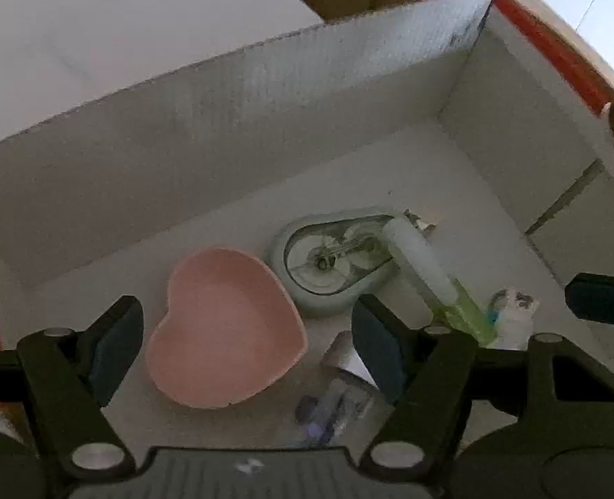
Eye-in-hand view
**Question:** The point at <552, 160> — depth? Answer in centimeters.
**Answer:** 24.8 centimetres

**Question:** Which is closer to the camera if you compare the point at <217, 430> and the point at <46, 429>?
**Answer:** the point at <46, 429>

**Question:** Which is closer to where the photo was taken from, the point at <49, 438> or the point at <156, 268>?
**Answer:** the point at <49, 438>

